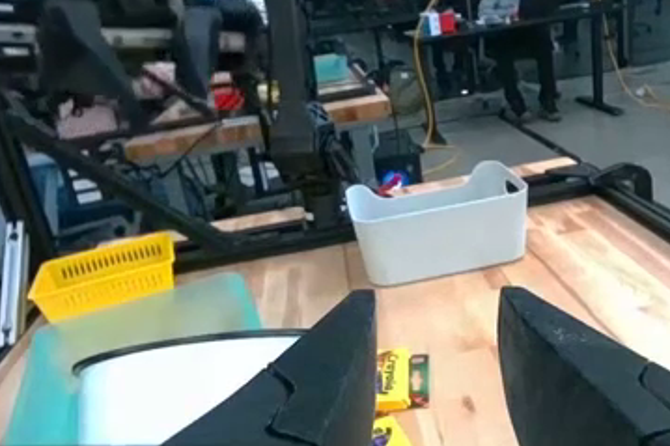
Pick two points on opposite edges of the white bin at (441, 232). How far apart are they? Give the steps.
True span ≈ 18.5 cm
Edge pixels: (358, 238), (525, 207)
Span in the image = √((525 − 358)² + (238 − 207)²) = 170 px
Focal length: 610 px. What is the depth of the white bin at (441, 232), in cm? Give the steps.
Depth = focal length × true span ÷ span in the image = 610 × 18.5 ÷ 170 = 66.4 cm
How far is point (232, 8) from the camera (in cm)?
44.8
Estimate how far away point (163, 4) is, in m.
0.42
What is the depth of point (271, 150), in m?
0.74
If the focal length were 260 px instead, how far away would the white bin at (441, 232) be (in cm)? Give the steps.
Depth = focal length × true span ÷ span in the image = 260 × 18.5 ÷ 170 = 28.3 cm
